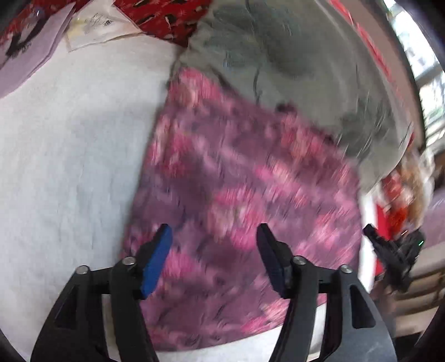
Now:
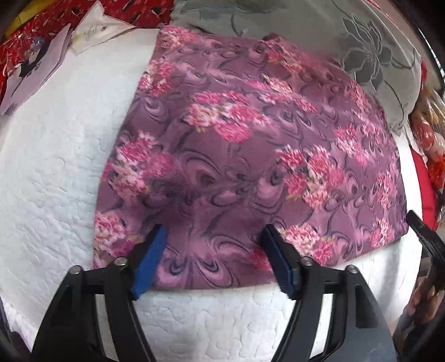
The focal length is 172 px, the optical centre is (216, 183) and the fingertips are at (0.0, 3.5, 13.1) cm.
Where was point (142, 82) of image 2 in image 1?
[151, 154]
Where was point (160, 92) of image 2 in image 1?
[173, 173]
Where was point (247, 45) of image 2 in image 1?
[265, 121]
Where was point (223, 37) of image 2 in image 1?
[243, 100]
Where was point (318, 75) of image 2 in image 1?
[317, 163]
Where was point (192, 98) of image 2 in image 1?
[210, 199]
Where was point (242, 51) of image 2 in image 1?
[258, 128]
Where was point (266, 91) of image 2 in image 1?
[270, 182]
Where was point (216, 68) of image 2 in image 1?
[230, 146]
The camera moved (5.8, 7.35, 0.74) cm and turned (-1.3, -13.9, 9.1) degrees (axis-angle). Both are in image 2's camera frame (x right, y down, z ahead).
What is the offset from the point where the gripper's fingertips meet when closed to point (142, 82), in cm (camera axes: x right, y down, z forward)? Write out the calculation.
Match in image 1: (151, 154)
Lens distortion: too large to triangulate
Depth: about 14.7 cm
Right of the camera: about -7.9 cm
Down from the camera: about -10.6 cm
Offset = (right, down, depth) - fingertips = (-7.9, -10.6, 14.7) - (0.0, 3.5, 13.1) = (-7.9, -14.1, 1.6) cm
Between the fingers? no
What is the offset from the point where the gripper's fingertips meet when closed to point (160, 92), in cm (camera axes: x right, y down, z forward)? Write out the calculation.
Match in image 1: (173, 173)
Lens distortion: too large to triangulate
Depth: about 14.5 cm
Right of the camera: about -5.5 cm
Down from the camera: about -8.9 cm
Offset = (right, down, depth) - fingertips = (-5.5, -8.9, 14.5) - (0.0, 3.5, 13.1) = (-5.5, -12.4, 1.4) cm
Between the fingers? no
